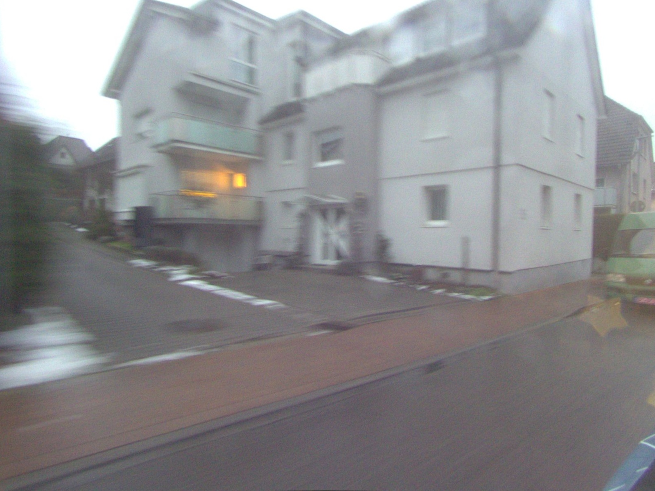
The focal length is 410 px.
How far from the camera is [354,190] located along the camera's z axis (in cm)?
1347

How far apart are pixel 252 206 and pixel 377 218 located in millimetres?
6402

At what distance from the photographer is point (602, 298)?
10.2 m

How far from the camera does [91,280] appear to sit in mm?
9474

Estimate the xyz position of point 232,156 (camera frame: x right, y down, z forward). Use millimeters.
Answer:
(-4099, -3707, 17498)

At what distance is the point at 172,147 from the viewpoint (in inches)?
615

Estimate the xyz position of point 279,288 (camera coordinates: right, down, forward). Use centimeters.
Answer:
(-119, 102, 1002)

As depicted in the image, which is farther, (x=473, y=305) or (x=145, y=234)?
(x=145, y=234)

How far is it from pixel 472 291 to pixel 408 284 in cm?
172

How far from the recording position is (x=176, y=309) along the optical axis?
279 inches

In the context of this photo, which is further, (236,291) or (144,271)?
(144,271)

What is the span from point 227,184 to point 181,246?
3.81 metres

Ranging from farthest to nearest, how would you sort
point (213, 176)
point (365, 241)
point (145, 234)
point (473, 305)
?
point (213, 176), point (145, 234), point (365, 241), point (473, 305)

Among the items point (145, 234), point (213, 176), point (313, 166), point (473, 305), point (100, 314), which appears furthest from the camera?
point (213, 176)

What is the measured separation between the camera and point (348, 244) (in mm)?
13582

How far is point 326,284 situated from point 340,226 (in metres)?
3.75

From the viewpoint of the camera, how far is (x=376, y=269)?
1278cm

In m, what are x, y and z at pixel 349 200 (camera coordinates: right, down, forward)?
(0.72, -1.45, 13.52)

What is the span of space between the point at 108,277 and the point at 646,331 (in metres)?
12.6

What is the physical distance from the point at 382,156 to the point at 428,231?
3.01 meters

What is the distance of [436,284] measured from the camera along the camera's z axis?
10794mm

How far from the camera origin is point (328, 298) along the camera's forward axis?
8927 millimetres

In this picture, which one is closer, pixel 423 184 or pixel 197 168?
pixel 423 184
